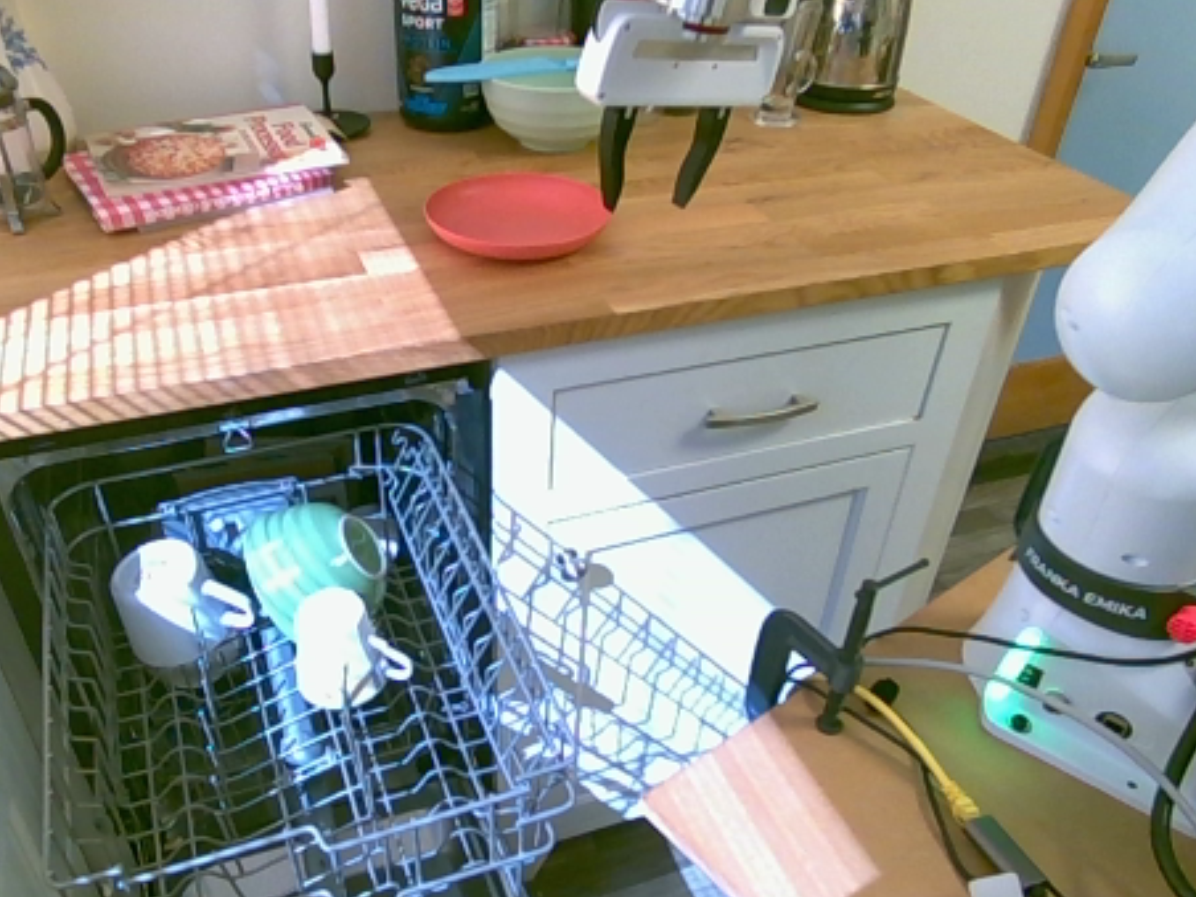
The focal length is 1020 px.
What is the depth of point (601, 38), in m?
0.826
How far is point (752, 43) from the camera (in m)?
0.894
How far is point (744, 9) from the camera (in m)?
0.837
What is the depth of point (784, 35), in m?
0.894
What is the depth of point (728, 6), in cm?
82.5
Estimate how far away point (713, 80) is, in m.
0.893
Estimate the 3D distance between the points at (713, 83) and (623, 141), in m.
0.094
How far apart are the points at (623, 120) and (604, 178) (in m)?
0.059
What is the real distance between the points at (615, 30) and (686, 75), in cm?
9.1
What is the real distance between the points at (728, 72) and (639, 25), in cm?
11.6
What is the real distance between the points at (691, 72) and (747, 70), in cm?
6.3
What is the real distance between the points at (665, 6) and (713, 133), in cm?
13.7
